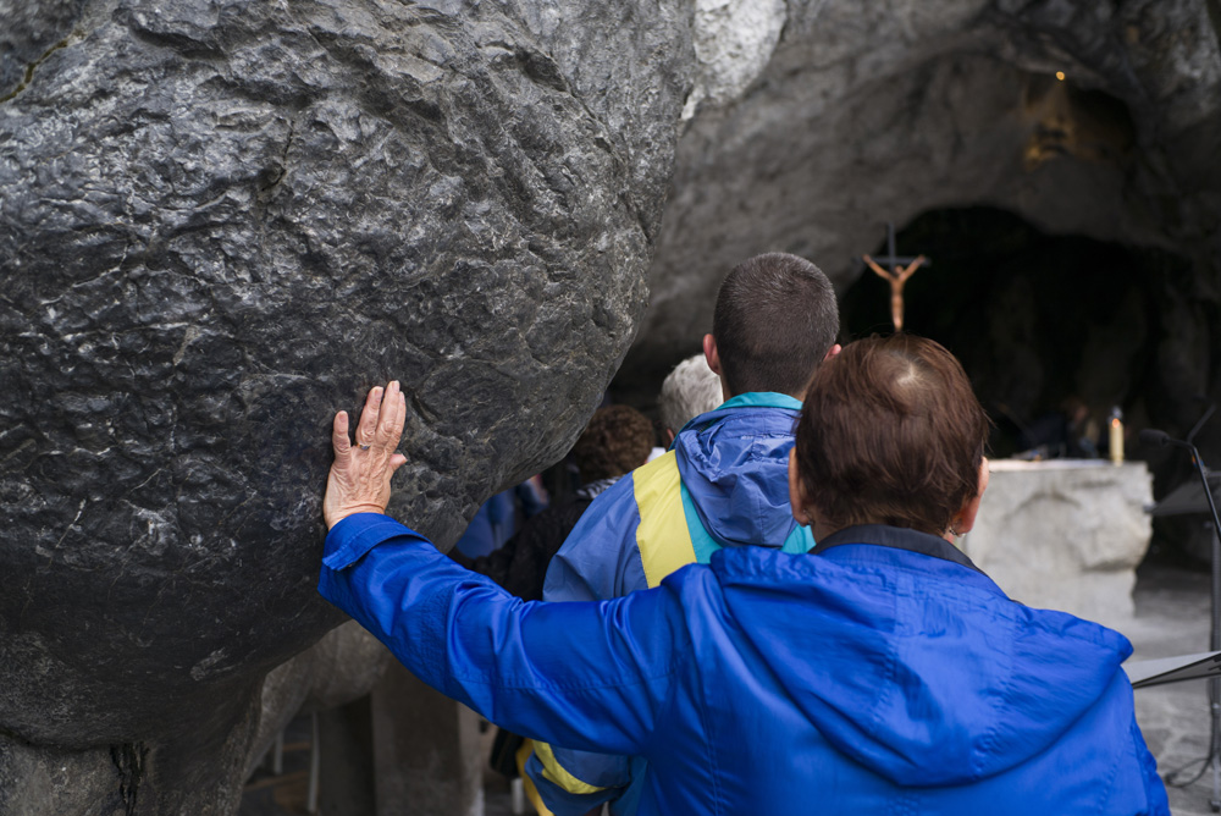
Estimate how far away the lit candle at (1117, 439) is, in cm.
557.4
